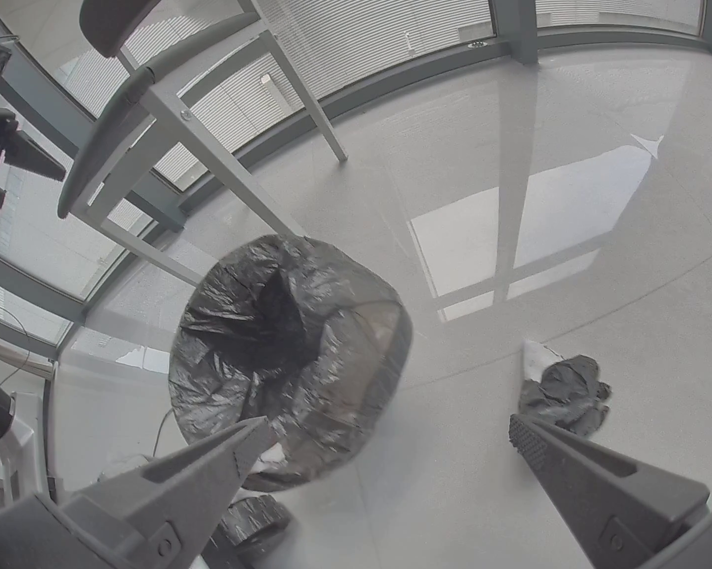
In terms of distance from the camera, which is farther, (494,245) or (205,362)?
(494,245)

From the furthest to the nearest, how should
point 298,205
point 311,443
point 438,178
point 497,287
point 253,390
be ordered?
point 298,205 > point 438,178 > point 497,287 > point 253,390 > point 311,443

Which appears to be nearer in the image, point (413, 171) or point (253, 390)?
point (253, 390)

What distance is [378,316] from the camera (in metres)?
0.20

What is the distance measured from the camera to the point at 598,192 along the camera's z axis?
34.8 centimetres

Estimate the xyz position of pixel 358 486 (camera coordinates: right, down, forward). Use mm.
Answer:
(-3, 315, 337)

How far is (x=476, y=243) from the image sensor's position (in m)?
0.42

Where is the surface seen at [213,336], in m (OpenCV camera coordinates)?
(-0.174, 0.061, 0.291)

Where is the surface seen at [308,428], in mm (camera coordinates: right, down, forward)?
(-35, 101, 167)

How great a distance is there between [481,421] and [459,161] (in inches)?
20.51

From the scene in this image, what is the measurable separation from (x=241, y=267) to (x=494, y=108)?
0.73 metres

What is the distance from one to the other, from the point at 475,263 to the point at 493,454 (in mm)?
300

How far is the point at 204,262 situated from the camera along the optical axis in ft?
2.60

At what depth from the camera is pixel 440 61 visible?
0.67 m

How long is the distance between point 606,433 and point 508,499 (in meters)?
0.17

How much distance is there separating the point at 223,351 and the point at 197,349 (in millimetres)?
31

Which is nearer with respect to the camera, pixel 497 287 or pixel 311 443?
pixel 311 443

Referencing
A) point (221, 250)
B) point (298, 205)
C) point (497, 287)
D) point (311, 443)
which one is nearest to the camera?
point (311, 443)

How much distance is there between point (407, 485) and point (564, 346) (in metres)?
0.31

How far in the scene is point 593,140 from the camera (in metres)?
0.39

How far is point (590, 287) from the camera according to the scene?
302 millimetres

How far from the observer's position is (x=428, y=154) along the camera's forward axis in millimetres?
566

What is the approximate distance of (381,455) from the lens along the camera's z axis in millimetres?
344
